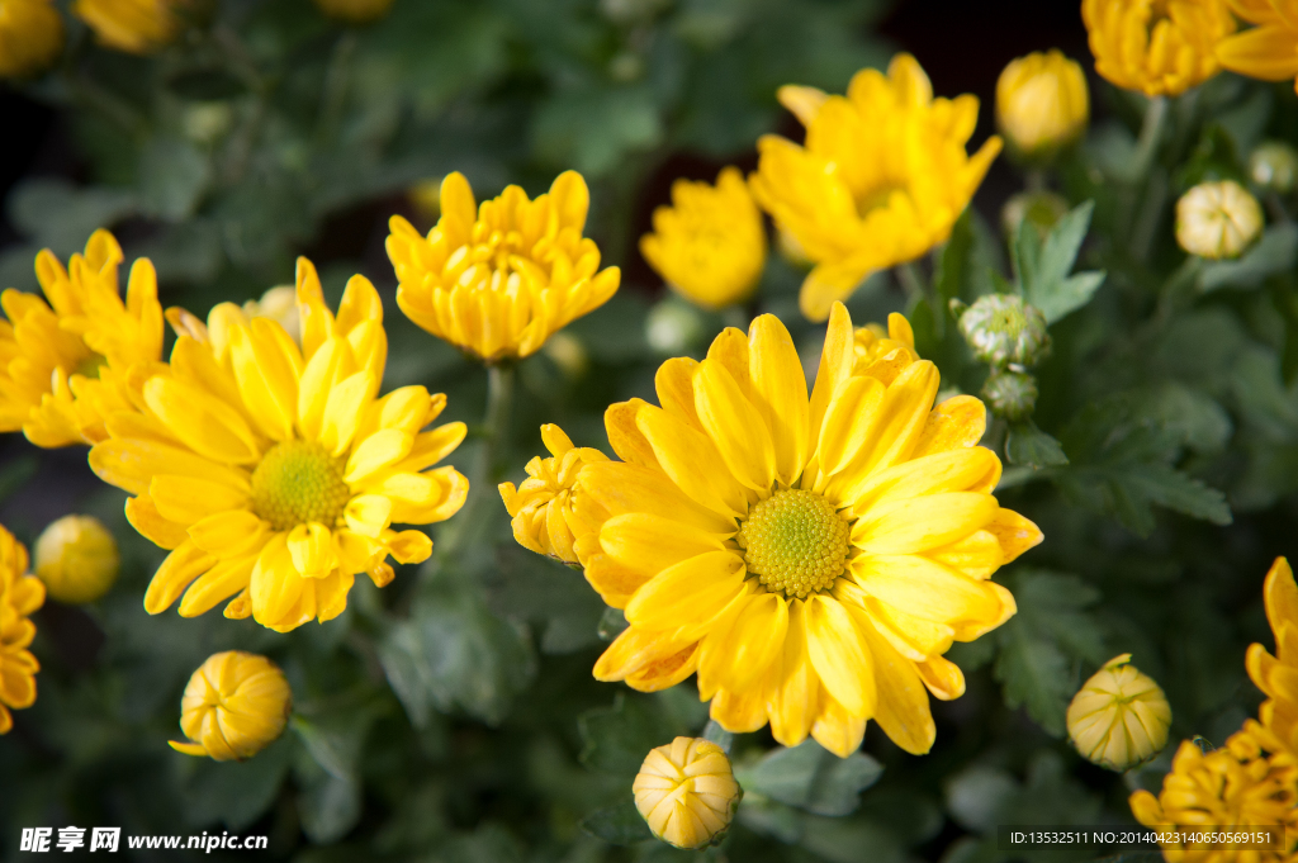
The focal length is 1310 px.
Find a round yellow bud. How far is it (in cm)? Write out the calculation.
Location: (233, 706)
Edge pixels: (178, 752), (278, 667)
Size in the image = sqrt((278 - 178)**2 + (752 - 667)**2) = 131 px
Physical size ~ 1.6 cm
Depth = focal length * physical size / size in the image = 1310 * 1.6 / 131 = 16.0 cm
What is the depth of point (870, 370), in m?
0.15
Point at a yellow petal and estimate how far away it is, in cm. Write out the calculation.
Location: (841, 655)
Edge pixels: (815, 596), (866, 716)
Size in the image = sqrt((866 - 815)**2 + (716 - 596)**2) = 130 px
Physical size ~ 1.5 cm
Depth = focal length * physical size / size in the image = 1310 * 1.5 / 130 = 15.1 cm
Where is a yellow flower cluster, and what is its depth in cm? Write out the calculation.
Location: (801, 534)
Edge pixels: (583, 468), (1012, 603)
Size in the image = sqrt((1012 - 583)**2 + (603 - 468)**2) = 450 px
Physical size ~ 5.1 cm
Depth = focal length * physical size / size in the image = 1310 * 5.1 / 450 = 14.8 cm
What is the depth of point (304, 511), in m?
0.16
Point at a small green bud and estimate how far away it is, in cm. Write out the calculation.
Location: (1005, 331)
Edge pixels: (961, 314), (1048, 346)
Size in the image = sqrt((1048 - 961)**2 + (346 - 314)**2) = 93 px
Physical size ~ 1.2 cm
Depth = focal length * physical size / size in the image = 1310 * 1.2 / 93 = 16.9 cm
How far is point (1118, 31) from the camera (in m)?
0.18
